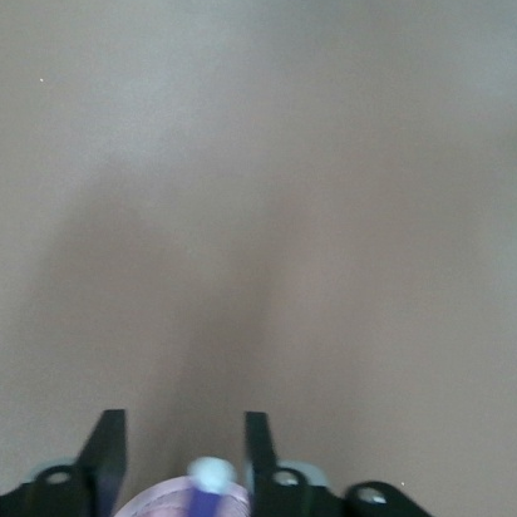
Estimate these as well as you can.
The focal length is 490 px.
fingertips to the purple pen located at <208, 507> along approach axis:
2.0 in
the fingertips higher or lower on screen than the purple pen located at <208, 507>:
higher
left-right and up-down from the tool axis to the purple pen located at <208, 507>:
0.3 in to the right / 2.3 in down
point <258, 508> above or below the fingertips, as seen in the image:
below
